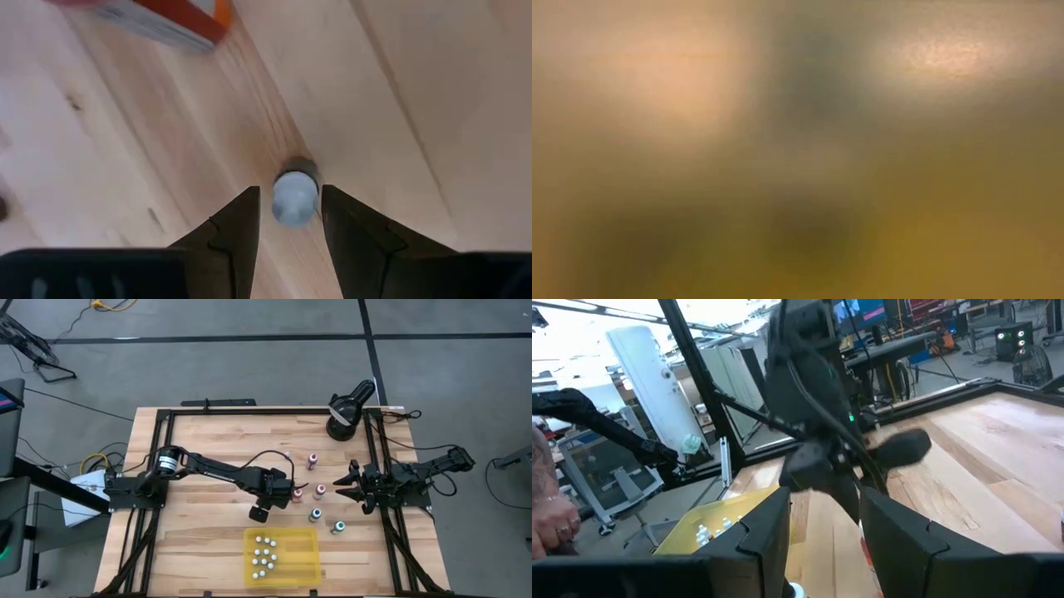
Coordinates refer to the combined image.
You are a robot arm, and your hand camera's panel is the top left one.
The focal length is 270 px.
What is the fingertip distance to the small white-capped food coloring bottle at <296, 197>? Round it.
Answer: 1 centimetre.
